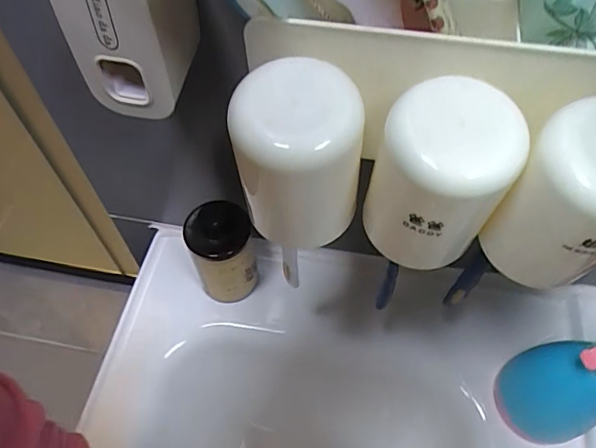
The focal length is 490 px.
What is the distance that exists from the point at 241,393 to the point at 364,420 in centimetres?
14.0

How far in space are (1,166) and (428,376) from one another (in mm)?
1017

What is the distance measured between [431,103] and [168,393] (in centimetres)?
45.2

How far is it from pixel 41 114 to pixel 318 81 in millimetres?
685

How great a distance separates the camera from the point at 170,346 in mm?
534

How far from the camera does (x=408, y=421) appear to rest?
0.54 metres

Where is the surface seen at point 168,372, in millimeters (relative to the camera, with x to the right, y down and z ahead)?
(-142, 162, 538)

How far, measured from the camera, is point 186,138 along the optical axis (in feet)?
1.46

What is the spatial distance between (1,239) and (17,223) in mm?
111

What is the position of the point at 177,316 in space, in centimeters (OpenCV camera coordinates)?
(-13.2, 10.2, 53.9)

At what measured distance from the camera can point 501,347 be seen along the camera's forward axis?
52.9 cm

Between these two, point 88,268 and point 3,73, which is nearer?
point 3,73

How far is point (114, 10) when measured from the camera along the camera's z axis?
24.7 centimetres

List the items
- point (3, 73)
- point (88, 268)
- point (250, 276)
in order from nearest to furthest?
point (250, 276), point (3, 73), point (88, 268)

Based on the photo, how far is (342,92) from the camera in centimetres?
21.3

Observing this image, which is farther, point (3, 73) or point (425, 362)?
point (3, 73)

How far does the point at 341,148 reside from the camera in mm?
209

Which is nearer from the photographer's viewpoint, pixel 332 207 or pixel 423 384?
pixel 332 207

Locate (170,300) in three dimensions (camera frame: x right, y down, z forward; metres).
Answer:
(-0.143, 0.085, 0.549)

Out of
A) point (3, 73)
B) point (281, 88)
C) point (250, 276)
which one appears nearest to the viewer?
point (281, 88)

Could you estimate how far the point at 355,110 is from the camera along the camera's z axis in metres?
0.21

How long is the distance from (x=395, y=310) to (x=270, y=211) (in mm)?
308

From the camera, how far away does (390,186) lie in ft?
0.82
